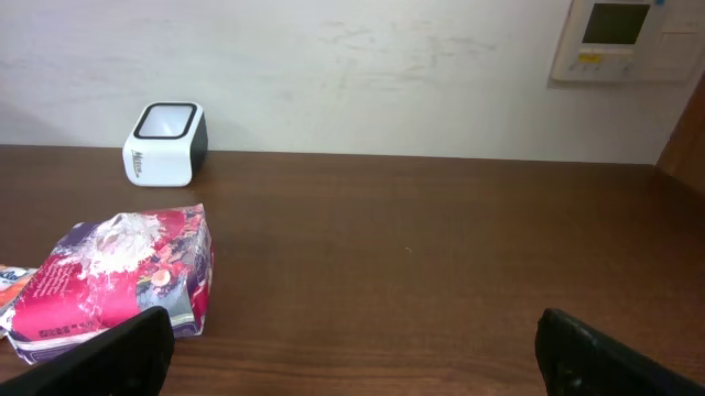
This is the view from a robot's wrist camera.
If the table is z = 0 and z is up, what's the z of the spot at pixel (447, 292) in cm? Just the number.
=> 0.0
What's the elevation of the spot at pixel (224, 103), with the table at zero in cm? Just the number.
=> 8.4
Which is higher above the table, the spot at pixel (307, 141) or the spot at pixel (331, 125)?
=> spot at pixel (331, 125)
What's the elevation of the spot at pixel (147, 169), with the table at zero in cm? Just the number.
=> 2.8
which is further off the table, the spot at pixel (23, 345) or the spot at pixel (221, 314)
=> spot at pixel (23, 345)
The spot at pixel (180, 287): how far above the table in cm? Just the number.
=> 5.4
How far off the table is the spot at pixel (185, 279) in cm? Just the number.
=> 5.6
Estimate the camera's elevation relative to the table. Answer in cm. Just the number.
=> 24.4
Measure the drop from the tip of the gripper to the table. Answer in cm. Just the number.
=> 16.7
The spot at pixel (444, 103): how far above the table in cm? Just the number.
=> 9.7
